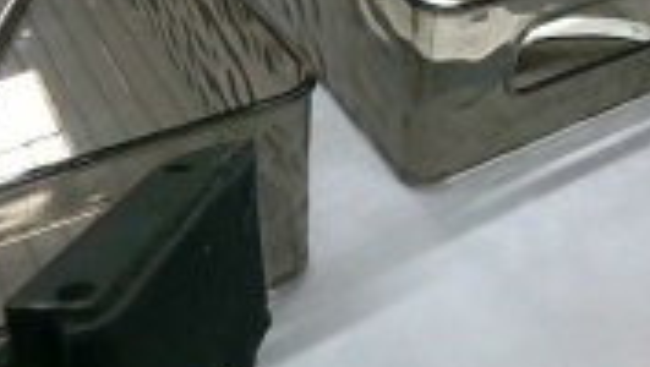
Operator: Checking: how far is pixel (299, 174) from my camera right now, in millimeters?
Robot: Its depth is about 223 millimeters.
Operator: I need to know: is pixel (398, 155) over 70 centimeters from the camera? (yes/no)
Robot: no
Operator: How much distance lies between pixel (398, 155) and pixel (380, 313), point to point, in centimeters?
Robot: Looks like 5.9 centimeters.
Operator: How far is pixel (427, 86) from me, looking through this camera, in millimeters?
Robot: The camera is 248 millimeters from pixel (427, 86).
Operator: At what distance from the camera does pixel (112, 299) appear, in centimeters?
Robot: Maybe 7.1 centimeters.
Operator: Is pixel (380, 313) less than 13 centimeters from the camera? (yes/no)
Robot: no
